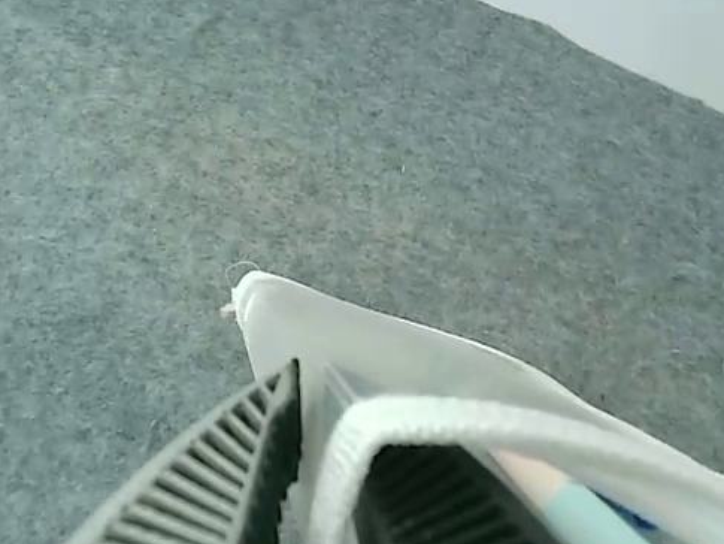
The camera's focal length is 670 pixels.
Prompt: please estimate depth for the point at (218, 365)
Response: about 0.280 metres

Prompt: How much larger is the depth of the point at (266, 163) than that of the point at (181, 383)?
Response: about 0.059 metres

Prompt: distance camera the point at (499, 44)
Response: about 0.390 metres

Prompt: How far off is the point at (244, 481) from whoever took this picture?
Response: about 0.102 metres

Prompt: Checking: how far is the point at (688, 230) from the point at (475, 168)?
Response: about 0.113 metres

